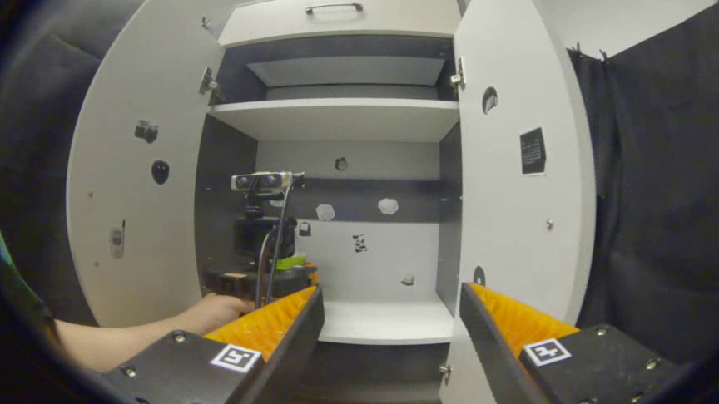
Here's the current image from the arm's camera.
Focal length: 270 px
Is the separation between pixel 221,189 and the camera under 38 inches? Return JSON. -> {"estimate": true}
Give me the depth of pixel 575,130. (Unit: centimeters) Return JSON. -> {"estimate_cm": 13.2}
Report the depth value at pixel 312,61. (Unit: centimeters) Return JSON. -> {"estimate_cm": 55.7}
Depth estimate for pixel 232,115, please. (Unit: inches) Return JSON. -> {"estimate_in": 19.3}
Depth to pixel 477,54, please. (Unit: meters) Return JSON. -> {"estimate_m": 0.295}
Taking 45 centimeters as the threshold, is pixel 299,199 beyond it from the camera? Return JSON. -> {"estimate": true}
